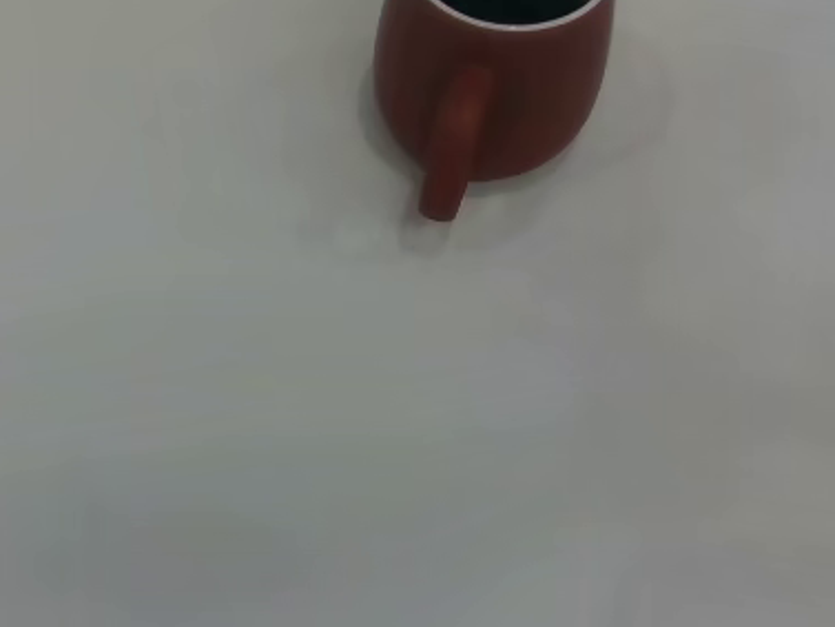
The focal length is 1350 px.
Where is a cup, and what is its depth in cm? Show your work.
Pixel: (481, 98)
Endpoints: (375, 74), (603, 74)
Apparent span = 603 - 375 = 228 px
Real span ≈ 9.2 cm
Depth = focal length · real span / apparent span = 1350 · 9.2 / 228 = 54.5 cm
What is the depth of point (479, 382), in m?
0.534
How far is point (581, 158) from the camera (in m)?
0.581
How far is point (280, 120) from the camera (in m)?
0.590
